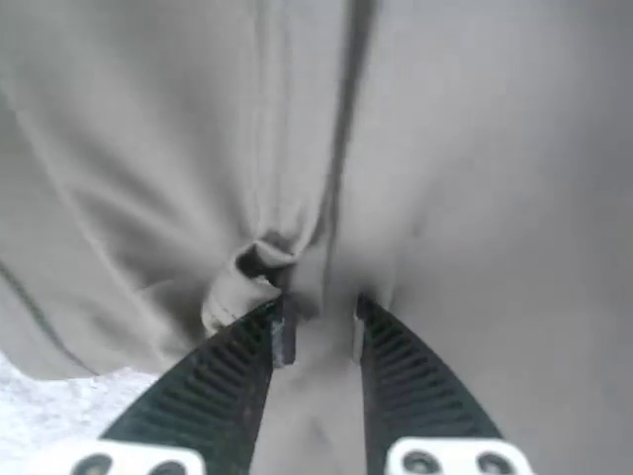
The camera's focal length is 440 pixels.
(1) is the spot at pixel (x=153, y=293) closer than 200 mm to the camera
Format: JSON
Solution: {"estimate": true}
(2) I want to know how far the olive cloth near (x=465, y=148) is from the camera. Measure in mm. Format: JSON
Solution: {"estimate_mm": 110}
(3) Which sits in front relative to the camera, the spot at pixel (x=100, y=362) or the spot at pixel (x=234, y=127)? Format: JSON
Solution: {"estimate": "spot at pixel (x=234, y=127)"}
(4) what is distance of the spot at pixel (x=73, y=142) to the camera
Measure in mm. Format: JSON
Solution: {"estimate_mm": 108}
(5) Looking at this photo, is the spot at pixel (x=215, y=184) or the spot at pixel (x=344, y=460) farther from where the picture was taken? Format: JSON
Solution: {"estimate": "spot at pixel (x=344, y=460)"}
